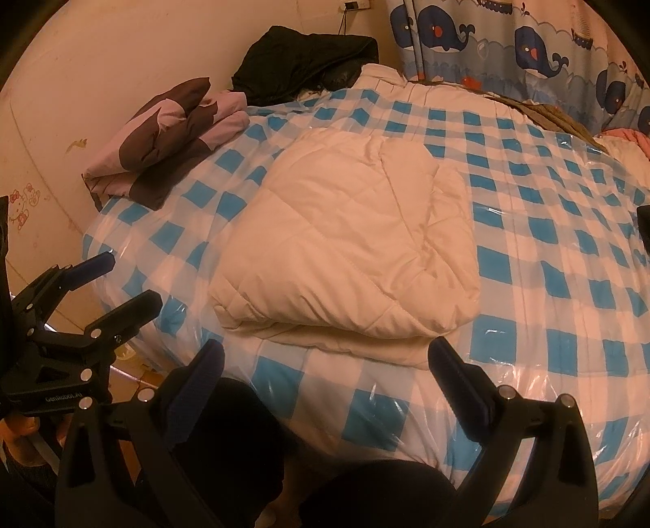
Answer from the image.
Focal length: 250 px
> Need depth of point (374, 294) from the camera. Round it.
About 19 cm from the camera.
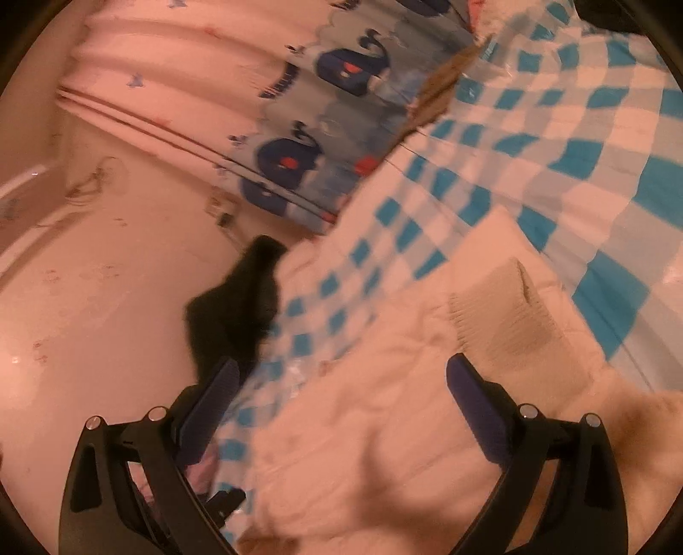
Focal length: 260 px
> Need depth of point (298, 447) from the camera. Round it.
About 23 cm from the camera.
